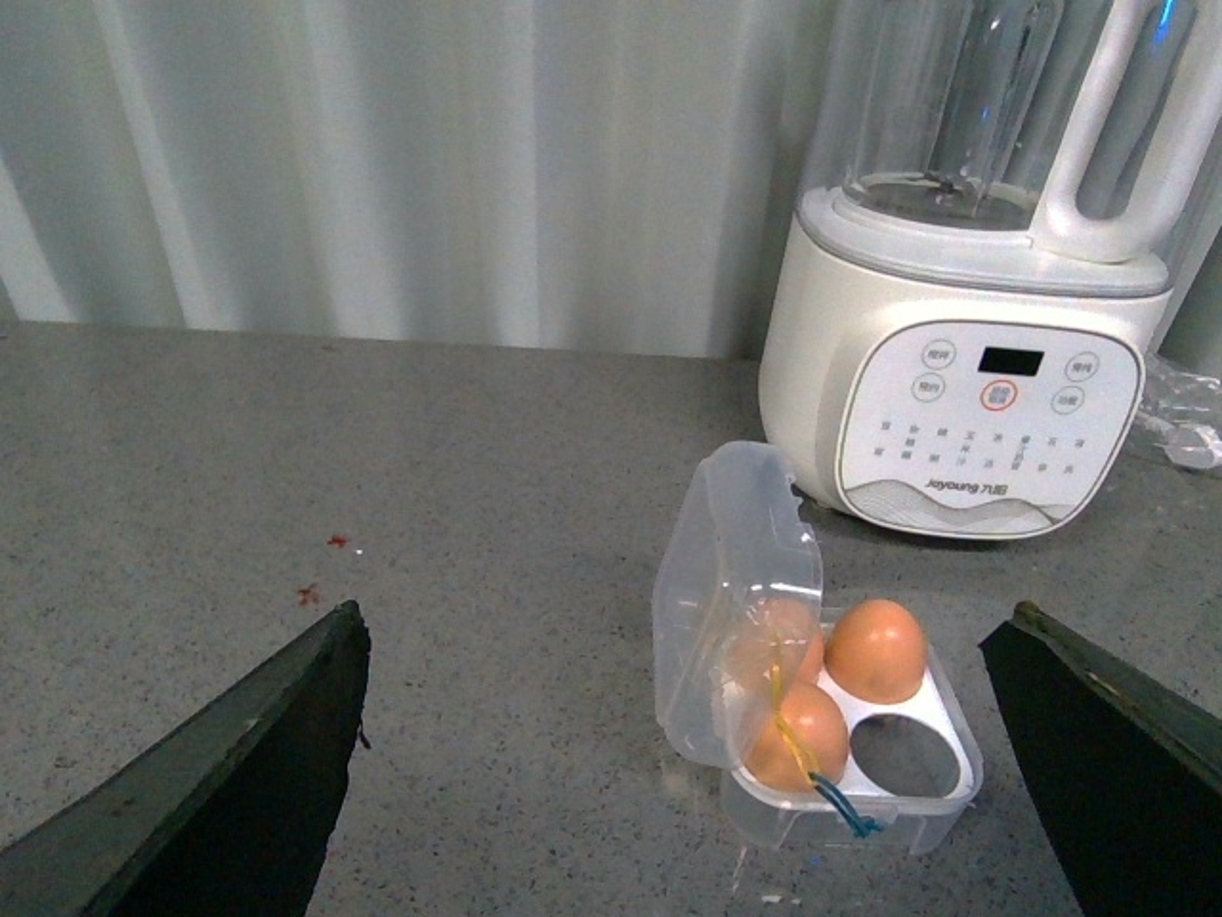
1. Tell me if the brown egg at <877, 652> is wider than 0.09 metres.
Nope
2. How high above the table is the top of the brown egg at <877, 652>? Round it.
It reaches 0.06 metres.
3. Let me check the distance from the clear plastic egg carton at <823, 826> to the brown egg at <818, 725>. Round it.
Looks like 0.04 metres.
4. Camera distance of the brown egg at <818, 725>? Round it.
Maybe 0.28 metres.
